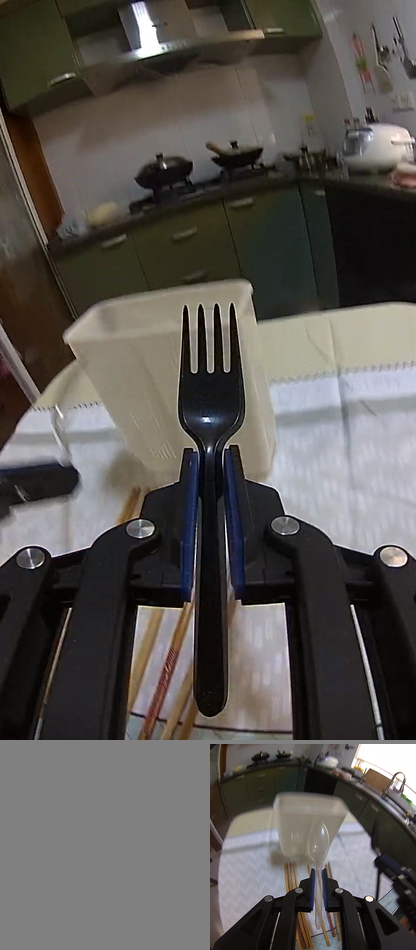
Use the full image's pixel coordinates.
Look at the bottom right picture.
(1) What's the distance from my viewpoint to the point at x=369, y=816?
Solution: ~742 mm
(2) How far does the translucent white utensil holder near x=309, y=820 lie from the point of view of this shot?
Solution: ~177 mm
(3) Do you think the point at x=389, y=832 or the white patterned cloth near x=247, y=870 is closer to the camera?
Solution: the white patterned cloth near x=247, y=870
(4) Depth check: is the point at x=359, y=863 in front of the point at x=337, y=780 from the camera's point of view?
Solution: yes
(5) Is the point at x=279, y=857 less than 100 mm out from the lens?
Solution: no
